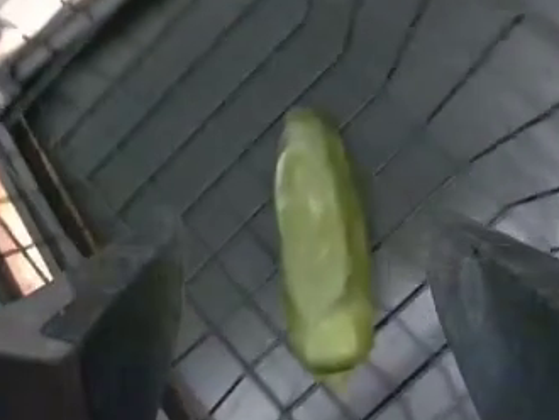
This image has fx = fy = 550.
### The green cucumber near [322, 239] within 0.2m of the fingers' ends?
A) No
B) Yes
B) Yes

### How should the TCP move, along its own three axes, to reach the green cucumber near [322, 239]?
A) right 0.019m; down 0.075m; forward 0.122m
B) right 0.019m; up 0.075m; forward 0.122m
A) right 0.019m; down 0.075m; forward 0.122m

